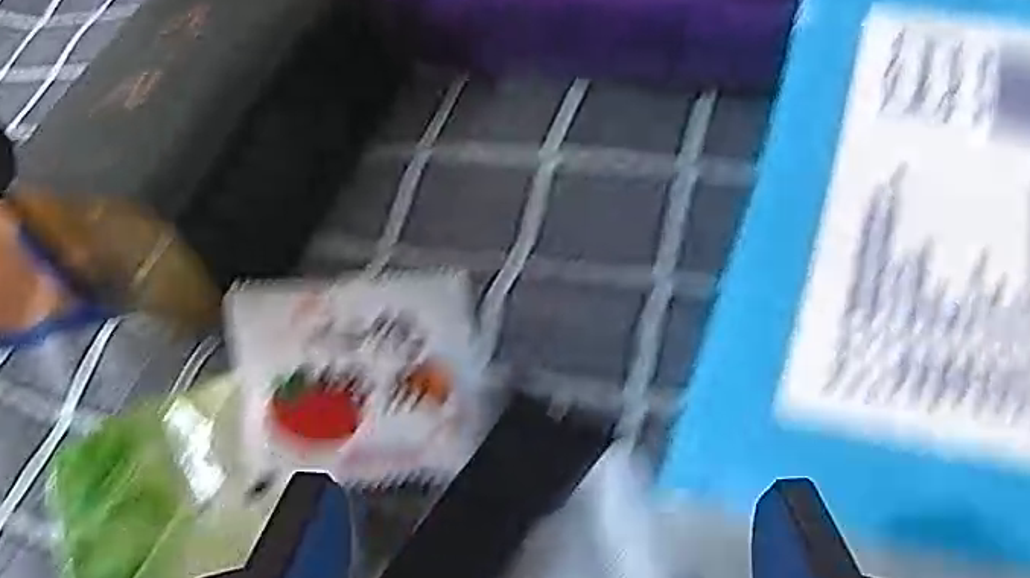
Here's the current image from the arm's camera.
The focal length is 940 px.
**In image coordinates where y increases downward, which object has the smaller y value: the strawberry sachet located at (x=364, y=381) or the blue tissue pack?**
the blue tissue pack

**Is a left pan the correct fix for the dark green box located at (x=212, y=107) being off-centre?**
yes

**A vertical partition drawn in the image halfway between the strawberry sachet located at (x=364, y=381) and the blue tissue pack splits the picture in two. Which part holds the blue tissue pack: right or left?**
right

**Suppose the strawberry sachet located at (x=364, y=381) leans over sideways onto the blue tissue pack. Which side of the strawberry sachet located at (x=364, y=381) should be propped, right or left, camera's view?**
right

